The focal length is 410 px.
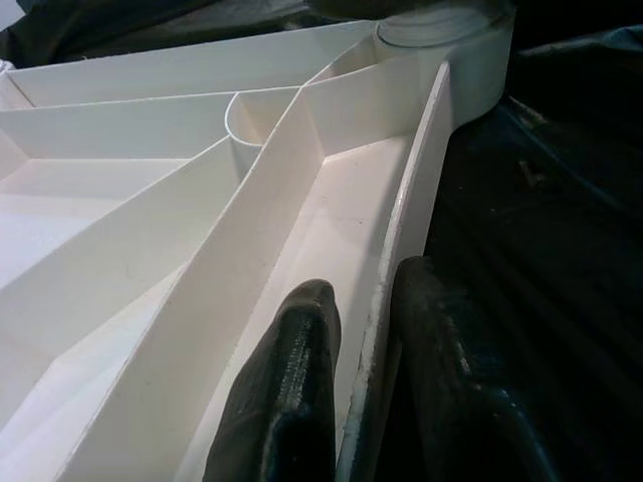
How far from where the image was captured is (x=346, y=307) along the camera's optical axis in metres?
0.14

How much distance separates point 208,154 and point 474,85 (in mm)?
115

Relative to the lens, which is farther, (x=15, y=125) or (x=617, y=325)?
(x=15, y=125)

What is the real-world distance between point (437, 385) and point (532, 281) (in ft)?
0.25

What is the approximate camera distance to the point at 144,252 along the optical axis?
0.16 m

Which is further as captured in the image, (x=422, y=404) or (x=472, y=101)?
(x=472, y=101)

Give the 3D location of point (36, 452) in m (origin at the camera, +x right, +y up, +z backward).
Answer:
(-0.090, -0.066, -0.128)

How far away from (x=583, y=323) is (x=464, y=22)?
11.4 centimetres

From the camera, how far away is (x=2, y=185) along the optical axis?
0.28 m

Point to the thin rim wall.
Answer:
(407, 242)

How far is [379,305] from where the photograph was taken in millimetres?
86

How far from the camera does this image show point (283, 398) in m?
0.06

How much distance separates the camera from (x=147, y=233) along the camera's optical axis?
0.16 meters

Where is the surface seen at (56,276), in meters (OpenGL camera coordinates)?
(-0.099, -0.013, -0.150)

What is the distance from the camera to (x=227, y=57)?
0.23 meters

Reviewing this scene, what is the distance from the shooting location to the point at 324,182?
189mm

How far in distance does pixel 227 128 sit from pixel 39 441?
132 millimetres

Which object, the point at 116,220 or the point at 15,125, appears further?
the point at 15,125
